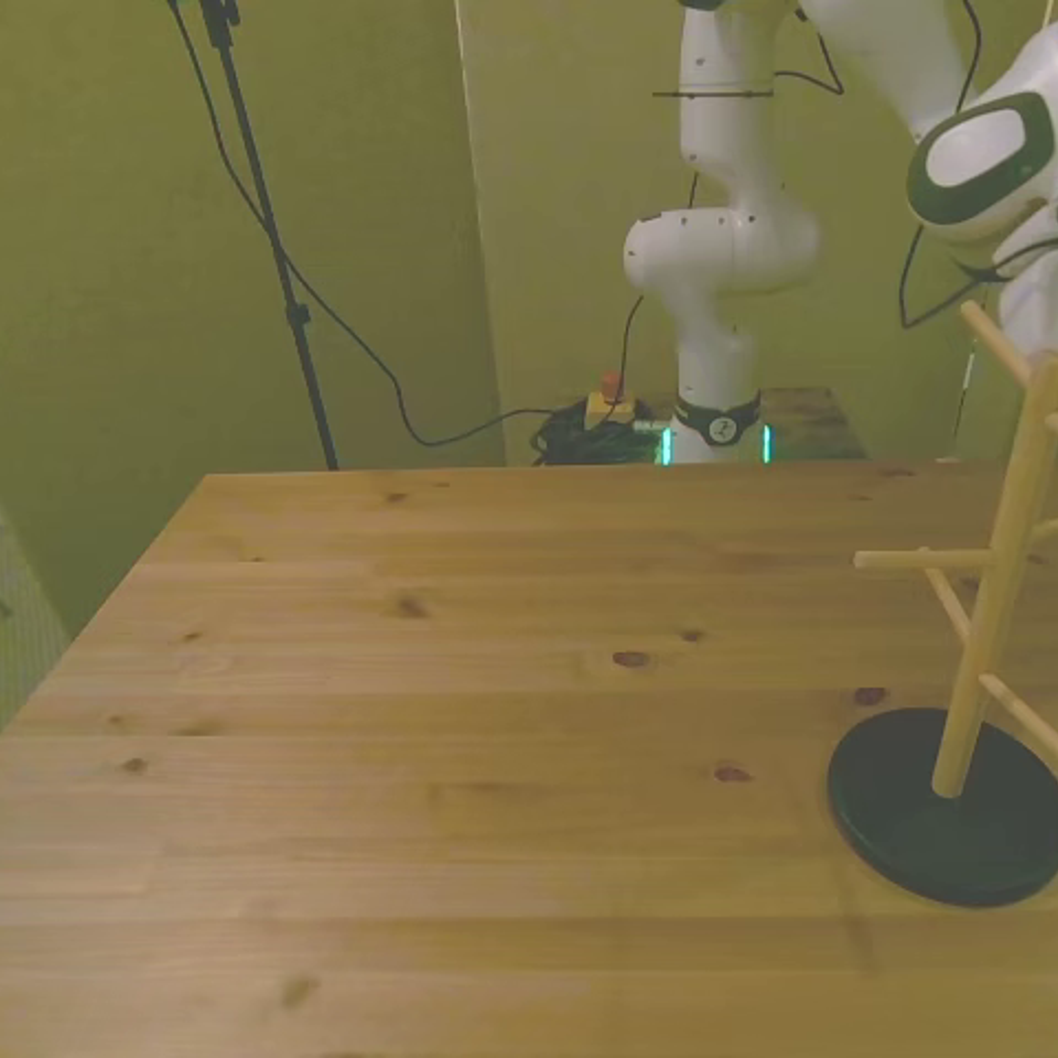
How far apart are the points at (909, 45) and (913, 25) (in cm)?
1.6
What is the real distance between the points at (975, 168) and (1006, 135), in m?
0.03
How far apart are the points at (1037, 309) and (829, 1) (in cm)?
35.9
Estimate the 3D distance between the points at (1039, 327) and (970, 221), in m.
0.13
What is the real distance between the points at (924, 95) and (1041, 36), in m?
0.15
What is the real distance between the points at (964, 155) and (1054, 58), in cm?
8.6
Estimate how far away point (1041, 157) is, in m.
0.62
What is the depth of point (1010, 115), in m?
0.63
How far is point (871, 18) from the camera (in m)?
0.74
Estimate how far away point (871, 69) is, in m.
0.78
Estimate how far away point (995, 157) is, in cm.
62.9
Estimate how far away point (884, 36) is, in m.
0.75
